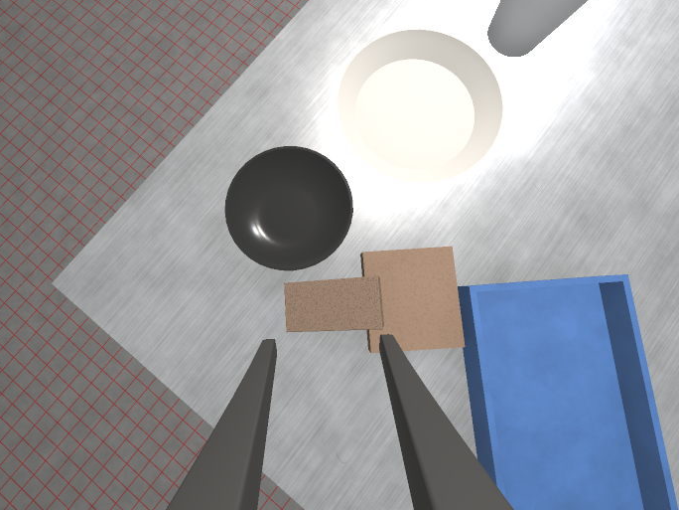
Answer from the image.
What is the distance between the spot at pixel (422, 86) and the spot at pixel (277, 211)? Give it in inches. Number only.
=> 9.4
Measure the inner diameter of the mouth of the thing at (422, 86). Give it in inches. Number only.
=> 7.5
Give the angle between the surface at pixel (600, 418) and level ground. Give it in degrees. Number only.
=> 0
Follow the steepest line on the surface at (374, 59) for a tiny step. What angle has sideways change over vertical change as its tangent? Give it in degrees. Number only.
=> 49
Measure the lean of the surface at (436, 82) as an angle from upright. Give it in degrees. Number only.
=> 90
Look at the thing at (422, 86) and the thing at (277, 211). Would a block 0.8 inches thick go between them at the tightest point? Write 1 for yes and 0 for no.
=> 1
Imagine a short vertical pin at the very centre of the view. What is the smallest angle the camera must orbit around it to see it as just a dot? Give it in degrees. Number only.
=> 8
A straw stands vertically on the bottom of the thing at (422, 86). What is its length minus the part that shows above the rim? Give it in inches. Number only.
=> 0.8
